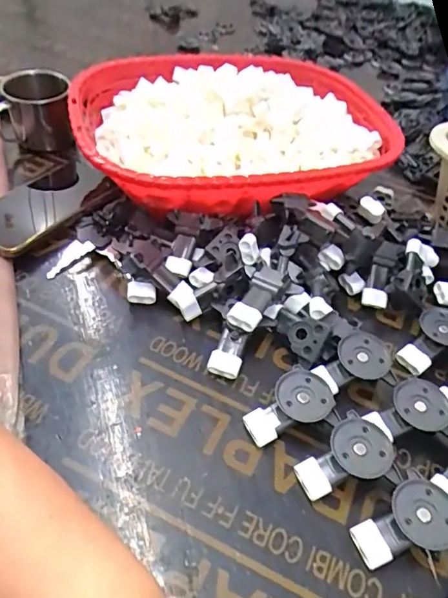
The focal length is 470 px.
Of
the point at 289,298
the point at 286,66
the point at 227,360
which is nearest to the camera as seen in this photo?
the point at 227,360

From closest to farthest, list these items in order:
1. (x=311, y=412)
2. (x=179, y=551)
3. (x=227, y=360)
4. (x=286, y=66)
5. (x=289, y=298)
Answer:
(x=179, y=551)
(x=311, y=412)
(x=227, y=360)
(x=289, y=298)
(x=286, y=66)

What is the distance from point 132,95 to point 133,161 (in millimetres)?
94

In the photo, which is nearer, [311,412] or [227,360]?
[311,412]

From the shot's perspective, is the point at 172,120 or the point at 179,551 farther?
the point at 172,120

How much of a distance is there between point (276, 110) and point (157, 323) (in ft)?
0.978

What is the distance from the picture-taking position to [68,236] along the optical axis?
0.486 metres

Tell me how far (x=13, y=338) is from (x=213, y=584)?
9.61 inches

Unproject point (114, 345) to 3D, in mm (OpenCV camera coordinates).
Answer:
(-93, 39, 404)

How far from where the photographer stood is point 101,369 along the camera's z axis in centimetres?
38.4

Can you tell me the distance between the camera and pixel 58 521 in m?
0.254

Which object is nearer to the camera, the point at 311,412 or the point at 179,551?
the point at 179,551

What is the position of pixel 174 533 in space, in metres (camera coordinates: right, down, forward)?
(-0.032, 0.154, 0.311)

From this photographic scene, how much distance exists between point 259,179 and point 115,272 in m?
0.162

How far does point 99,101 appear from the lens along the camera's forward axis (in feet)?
1.860

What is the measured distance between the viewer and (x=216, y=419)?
36.9 centimetres

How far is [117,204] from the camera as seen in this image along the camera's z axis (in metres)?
0.491

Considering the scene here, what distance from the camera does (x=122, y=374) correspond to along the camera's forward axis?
1.261 ft

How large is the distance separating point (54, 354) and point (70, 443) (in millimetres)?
80

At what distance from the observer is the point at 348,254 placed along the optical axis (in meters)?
0.446

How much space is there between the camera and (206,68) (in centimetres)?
56.1

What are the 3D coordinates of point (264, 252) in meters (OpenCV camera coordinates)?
(0.041, -0.047, 0.473)

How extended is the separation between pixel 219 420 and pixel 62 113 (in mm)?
412
